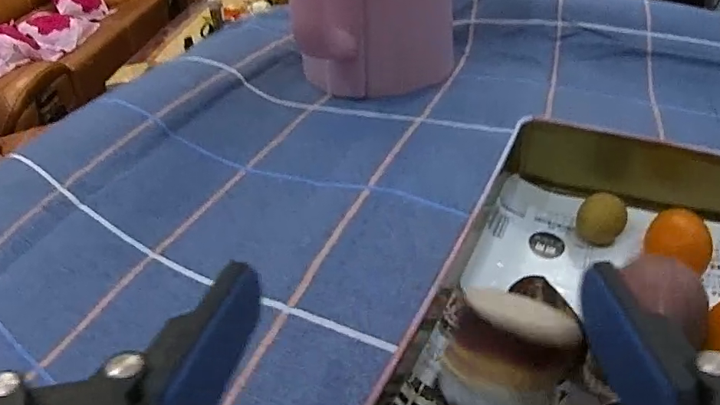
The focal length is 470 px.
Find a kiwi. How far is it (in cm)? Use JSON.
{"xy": [603, 215], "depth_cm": 22.0}
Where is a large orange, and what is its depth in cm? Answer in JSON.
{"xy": [675, 233], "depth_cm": 19.2}
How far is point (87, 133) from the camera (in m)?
0.276
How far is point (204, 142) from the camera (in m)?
0.309
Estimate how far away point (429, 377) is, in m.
0.160
